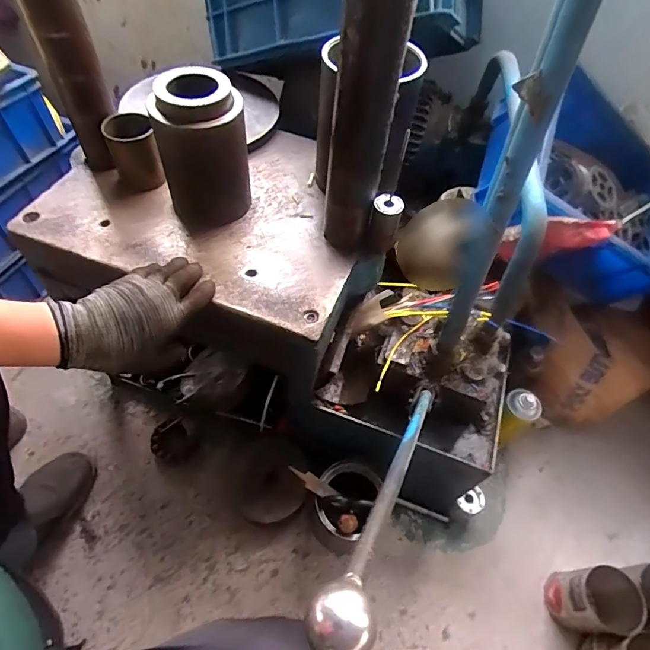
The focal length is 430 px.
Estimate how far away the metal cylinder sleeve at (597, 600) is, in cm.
70.8
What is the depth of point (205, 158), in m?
0.529
